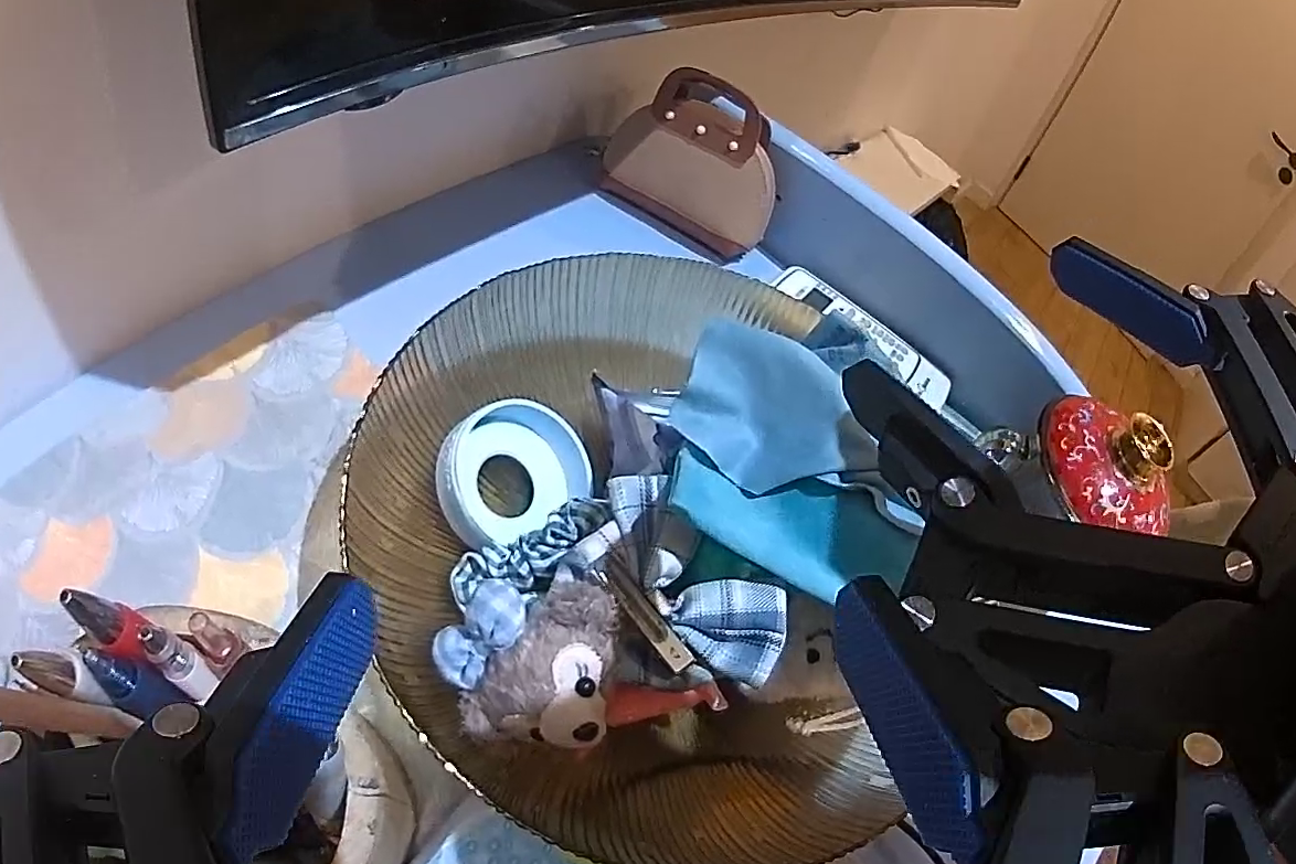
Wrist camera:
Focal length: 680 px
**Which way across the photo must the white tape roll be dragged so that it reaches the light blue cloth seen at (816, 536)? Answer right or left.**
right

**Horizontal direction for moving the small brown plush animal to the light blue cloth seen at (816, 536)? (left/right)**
right

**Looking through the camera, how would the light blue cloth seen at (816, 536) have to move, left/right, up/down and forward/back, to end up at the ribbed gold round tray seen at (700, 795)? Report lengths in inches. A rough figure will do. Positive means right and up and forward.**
-2, -4, 0

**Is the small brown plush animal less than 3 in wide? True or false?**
true

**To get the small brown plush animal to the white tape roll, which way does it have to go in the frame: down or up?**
up

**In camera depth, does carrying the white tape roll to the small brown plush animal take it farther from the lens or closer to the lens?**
closer

